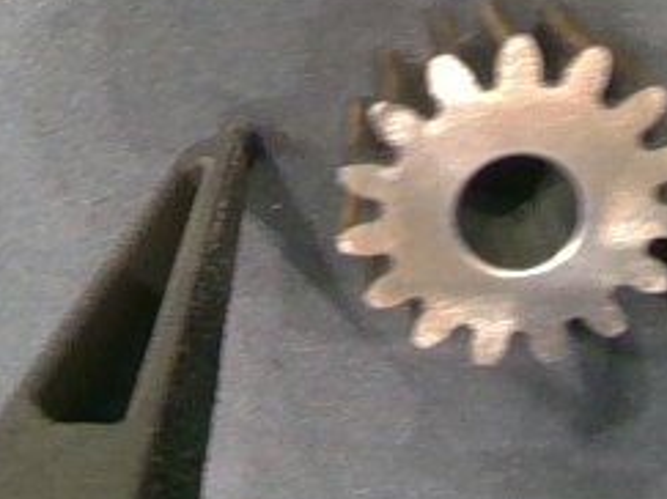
**Question:** Find the distance between the smaller gear at (514, 212) and the camera. Answer in centimeters.
**Answer:** It's roughly 11.8 centimetres from the lens.

**Question:** what is distance of the surface at (388, 374) to the camera
Answer in centimeters.
**Answer:** Depth: 14.5 centimetres.

**Question:** How far away from the viewer does the surface at (522, 250) sit, in centimeters?
**Answer:** Looks like 11.2 centimetres.

**Question:** Find the distance between the surface at (360, 190) and the camera. Answer in centimeters.
**Answer:** I'd say 10.7 centimetres.

**Question:** Could you check which is nearer to the camera, the surface at (473, 231) or the surface at (621, 481)?
**Answer:** The surface at (473, 231) is the nearer one.

**Question:** Is the surface at (369, 374) or the surface at (613, 239) the nearer one?
**Answer:** The surface at (613, 239).

**Question:** How much distance lies between the smaller gear at (514, 212) and the surface at (522, 250), point to point, in centimeters?
**Answer:** 0.8 centimetres

**Question:** I'm wondering how far the surface at (621, 481) is from the surface at (613, 239). Answer in centimeters.
**Answer:** 6.4 centimetres or so.

